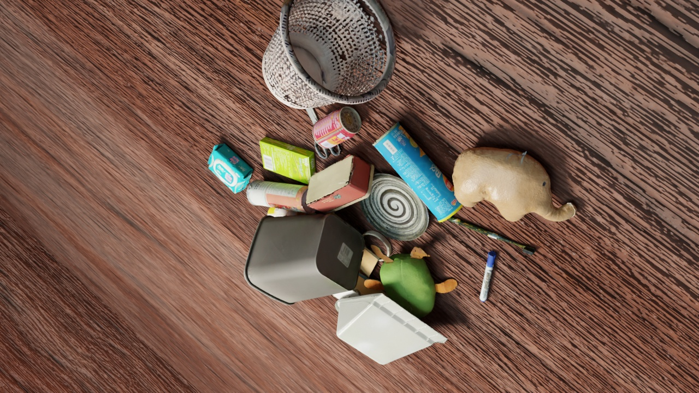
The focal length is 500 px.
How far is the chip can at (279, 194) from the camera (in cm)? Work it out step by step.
Edges: (246, 188), (305, 196)
True size across the view ≈ 15.3 cm
Size in pixels = sqrt((305 - 246)^2 + (196 - 188)^2) = 60 px
Depth = focal length * true size / size in pixels = 500 * 15.3 / 60 = 127.5 cm
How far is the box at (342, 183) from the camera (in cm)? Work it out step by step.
Edges: (302, 201), (373, 166)
True size across the view ≈ 18.1 cm
Size in pixels = sqrt((373 - 302)^2 + (201 - 166)^2) = 79 px
Depth = focal length * true size / size in pixels = 500 * 18.1 / 79 = 114.6 cm
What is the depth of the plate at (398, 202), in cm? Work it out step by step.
Edges: (374, 175), (426, 228)
True size across the view ≈ 16.9 cm
Size in pixels = sqrt((426 - 374)^2 + (228 - 175)^2) = 74 px
Depth = focal length * true size / size in pixels = 500 * 16.9 / 74 = 114.2 cm
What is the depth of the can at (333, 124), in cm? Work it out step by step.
Edges: (314, 139), (359, 115)
True size across the view ≈ 11.0 cm
Size in pixels = sqrt((359 - 314)^2 + (139 - 115)^2) = 51 px
Depth = focal length * true size / size in pixels = 500 * 11.0 / 51 = 107.8 cm
